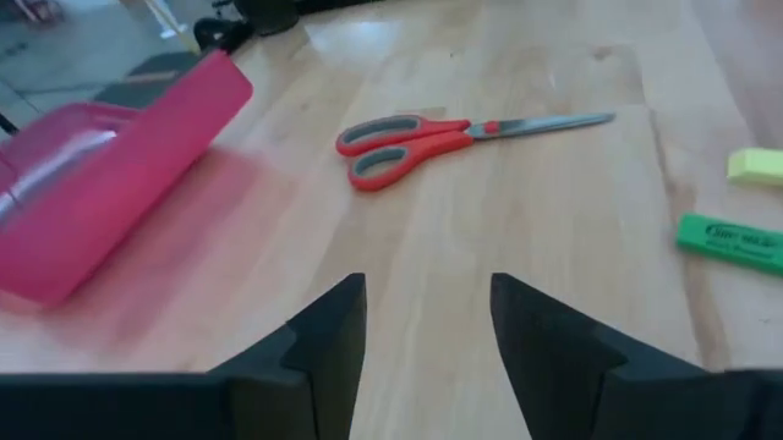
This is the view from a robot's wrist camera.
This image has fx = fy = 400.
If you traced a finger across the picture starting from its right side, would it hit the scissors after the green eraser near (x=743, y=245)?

yes

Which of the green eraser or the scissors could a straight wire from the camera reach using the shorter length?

the green eraser

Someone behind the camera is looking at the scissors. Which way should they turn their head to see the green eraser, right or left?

right

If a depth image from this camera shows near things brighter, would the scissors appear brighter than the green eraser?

no

